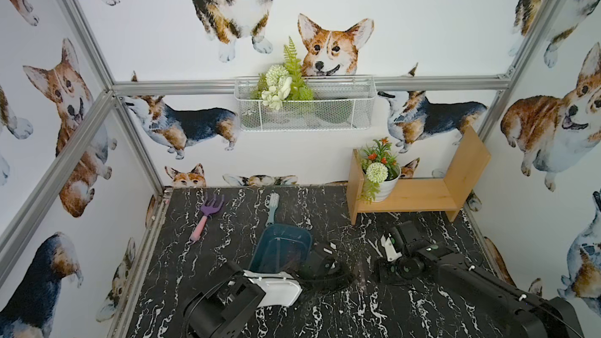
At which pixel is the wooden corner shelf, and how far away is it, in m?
(448, 194), 1.116 m
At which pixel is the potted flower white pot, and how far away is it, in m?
(381, 170), 0.958 m
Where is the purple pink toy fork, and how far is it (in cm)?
(207, 209), 117.1 cm
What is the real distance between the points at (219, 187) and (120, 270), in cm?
45.9
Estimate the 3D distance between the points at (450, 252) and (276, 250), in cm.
55.7
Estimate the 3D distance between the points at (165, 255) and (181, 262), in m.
0.064
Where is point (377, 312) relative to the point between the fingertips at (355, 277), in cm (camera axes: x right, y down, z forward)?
6.3, 9.9, -1.6
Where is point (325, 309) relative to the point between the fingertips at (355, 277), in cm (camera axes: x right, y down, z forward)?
-8.9, 9.3, -0.4
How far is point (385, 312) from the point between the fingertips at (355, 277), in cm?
13.2
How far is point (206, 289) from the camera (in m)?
0.538
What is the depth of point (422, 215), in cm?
115.1
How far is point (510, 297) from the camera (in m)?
0.492
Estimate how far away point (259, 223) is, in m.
1.128
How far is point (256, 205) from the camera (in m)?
1.186
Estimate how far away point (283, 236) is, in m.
1.092
